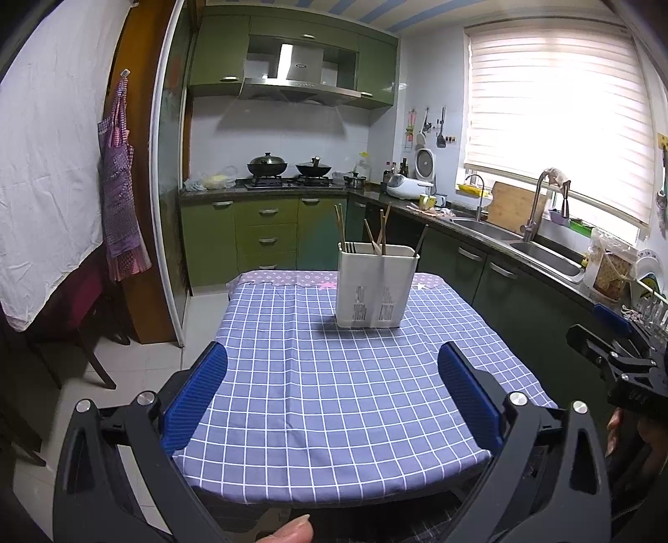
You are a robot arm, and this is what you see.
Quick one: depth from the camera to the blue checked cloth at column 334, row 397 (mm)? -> That's 344 millimetres.
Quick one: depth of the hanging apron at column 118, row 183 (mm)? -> That's 800 millimetres.
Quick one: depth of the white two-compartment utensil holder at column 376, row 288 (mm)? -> That's 465 millimetres.
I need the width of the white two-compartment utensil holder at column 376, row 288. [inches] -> Close to 5 inches.
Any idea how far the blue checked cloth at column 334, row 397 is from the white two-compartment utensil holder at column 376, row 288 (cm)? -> About 21 centimetres, straight-line.
